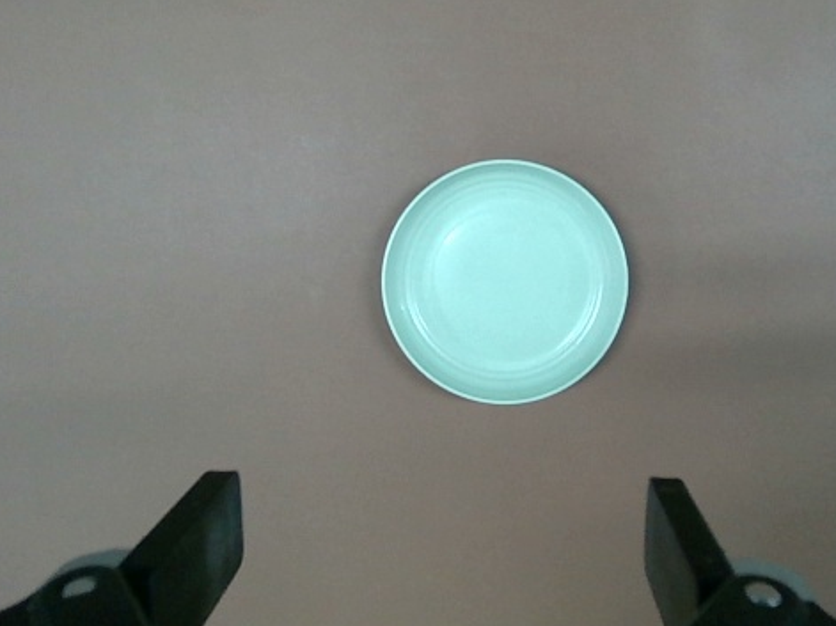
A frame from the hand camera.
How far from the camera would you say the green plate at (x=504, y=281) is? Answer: 57.9 centimeters
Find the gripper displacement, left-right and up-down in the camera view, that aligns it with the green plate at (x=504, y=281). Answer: 2.3 centimeters right, 0.2 centimeters up
